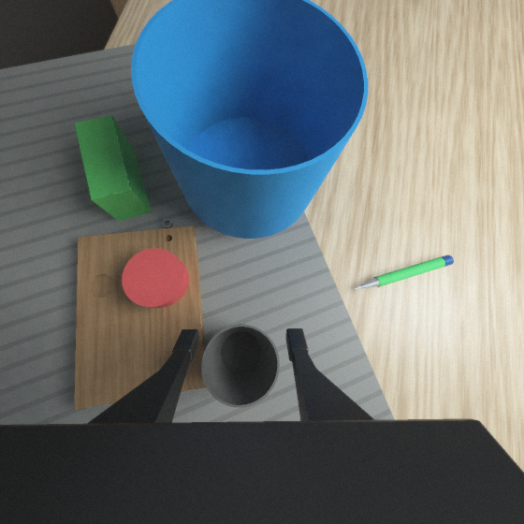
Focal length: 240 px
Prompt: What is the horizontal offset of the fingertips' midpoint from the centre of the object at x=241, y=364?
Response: Around 1 inch.

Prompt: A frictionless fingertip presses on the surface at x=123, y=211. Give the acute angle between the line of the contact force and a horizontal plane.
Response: Around 0°.

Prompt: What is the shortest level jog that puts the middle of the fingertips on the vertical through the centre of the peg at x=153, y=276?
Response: Around 4 inches.

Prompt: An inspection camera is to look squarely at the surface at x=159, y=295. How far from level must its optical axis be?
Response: Around 90°.

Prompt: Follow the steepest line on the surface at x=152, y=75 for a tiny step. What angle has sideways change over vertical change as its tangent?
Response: Around 0°.

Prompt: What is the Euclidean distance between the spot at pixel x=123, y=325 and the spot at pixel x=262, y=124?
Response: Around 11 inches.

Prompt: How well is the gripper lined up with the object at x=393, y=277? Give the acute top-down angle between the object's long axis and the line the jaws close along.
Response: Around 16°.

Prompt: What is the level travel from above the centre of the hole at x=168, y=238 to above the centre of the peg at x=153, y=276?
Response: Around 2 inches.

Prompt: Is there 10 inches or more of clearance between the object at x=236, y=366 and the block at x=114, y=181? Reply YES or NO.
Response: NO.

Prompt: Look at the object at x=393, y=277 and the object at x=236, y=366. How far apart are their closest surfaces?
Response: Around 5 inches.

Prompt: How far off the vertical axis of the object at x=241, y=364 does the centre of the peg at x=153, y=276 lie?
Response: Around 4 inches.

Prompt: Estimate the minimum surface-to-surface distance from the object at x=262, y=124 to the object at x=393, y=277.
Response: Around 4 inches.

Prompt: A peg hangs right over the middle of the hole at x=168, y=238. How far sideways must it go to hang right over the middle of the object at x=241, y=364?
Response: Around 6 inches.

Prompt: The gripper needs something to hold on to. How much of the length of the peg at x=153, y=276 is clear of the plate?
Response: Around 1 inch.

